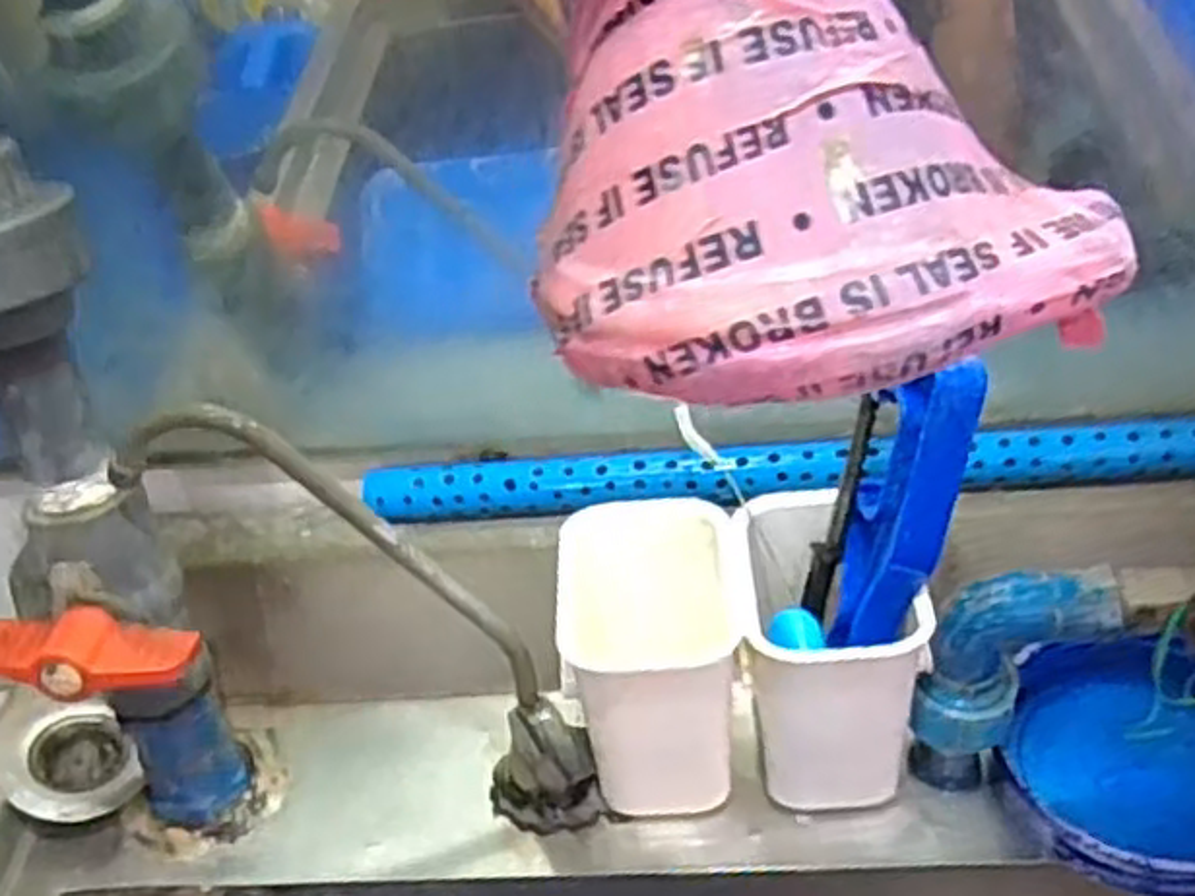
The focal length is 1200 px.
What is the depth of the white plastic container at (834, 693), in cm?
50.7
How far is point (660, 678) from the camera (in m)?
0.48
